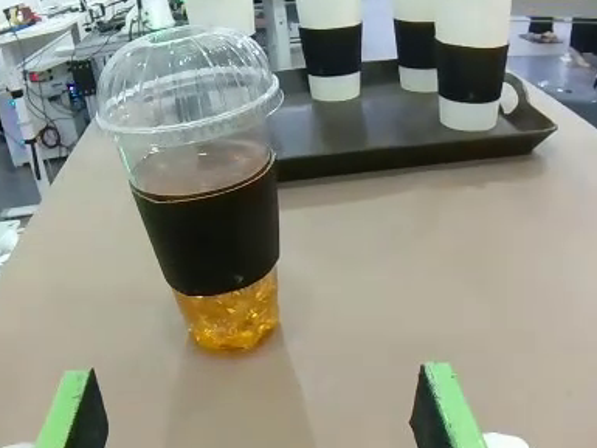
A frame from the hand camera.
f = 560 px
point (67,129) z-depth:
2.75 m.
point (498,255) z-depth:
0.38 m.
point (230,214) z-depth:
0.26 m.
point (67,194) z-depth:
0.53 m.
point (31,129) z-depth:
2.55 m.
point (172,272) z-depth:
0.29 m.
